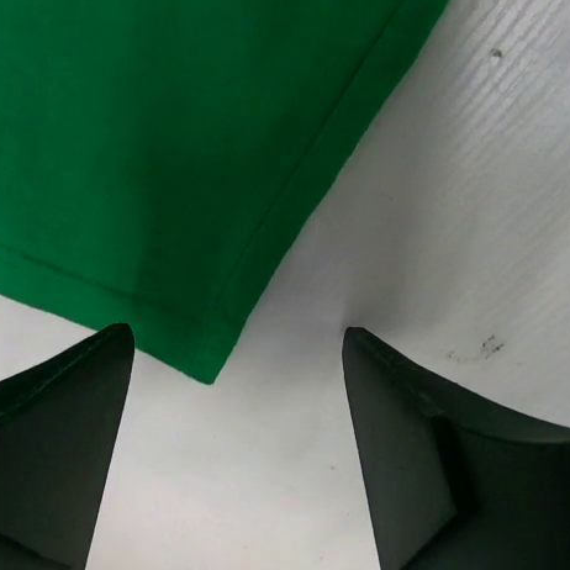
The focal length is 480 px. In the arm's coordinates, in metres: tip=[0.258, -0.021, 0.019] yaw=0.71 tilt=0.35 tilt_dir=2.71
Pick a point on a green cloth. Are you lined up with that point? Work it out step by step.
Green cloth: pixel (105, 149)
Spot straight below the gripper: (241, 324)
Gap right in the picture ≈ -0.033 m
Gap up in the picture ≈ 0.057 m
Picture right, in the arm's axes = (cos(yaw), sin(yaw)) = (cos(0.71), sin(0.71)) = (0.758, 0.652)
Picture up, in the arm's axes = (-sin(yaw), cos(yaw)) = (-0.652, 0.758)
Move = gap right × picture right + gap up × picture up = -0.033 × (0.758, 0.652) + 0.057 × (-0.652, 0.758) = (-0.062, 0.022) m
New position = tip + move = (0.258, -0.021) + (-0.062, 0.022) = (0.196, 0.001) m
Distance to move = √((-0.062)² + 0.022²) = 0.066 m
Lined up (within 0.02 m)? 0.066 ≥ 0.02, so no
